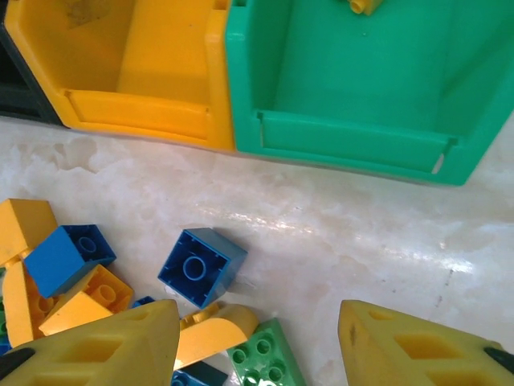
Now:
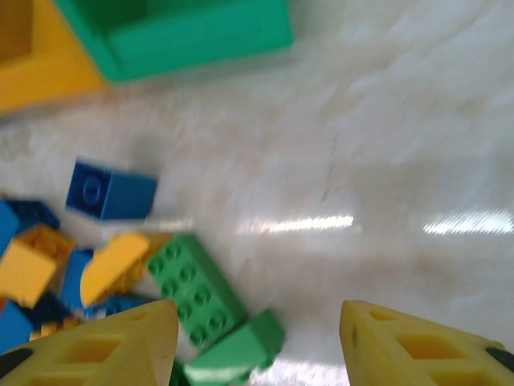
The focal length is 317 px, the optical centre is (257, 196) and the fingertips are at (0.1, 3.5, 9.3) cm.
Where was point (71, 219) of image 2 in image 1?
[132, 260]
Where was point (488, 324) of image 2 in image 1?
out of view
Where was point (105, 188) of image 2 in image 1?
[215, 269]
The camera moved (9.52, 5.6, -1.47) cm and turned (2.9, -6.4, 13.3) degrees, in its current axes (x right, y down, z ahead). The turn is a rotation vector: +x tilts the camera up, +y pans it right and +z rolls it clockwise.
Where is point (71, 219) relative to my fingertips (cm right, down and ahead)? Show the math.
Same point in image 1: (132, 260)
Lens distortion: small
Corrected for the turn = (132, 260) rotated by (-2.9, 6.4, -13.3) degrees = (189, 297)
Disparity in x = 189 − 71 = 118 px
Pixels from centre = 189 − 257 = -68 px
Depth = (focal length × move right − pixels from centre × move ahead) ÷ disparity = (317 × 9.52 − (-68) × (-1.47)) ÷ 118 = (3017.84 − 99.96) ÷ 118 = 2917.88 ÷ 118 = 24.7 cm
Right of the camera ≈ -14.7 cm
Down from the camera ≈ 1.8 cm
Offset = (right, down, depth) − fingertips = (-14.7, 1.8, 24.7) − (0.1, 3.5, 9.3) = (-14.8, -1.7, 15.4) cm
Between the fingers? no
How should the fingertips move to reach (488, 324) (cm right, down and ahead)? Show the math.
Same point in image 1: out of view, so can't triangulate
Depth ≈ 14.9 cm
Right of the camera ≈ 11.0 cm
Down from the camera ≈ 6.1 cm
Offset = (right, down, depth) − fingertips = (11.0, 6.1, 14.9) − (0.1, 3.5, 9.3) = (10.9, 2.6, 5.6) cm
Between the fingers? no
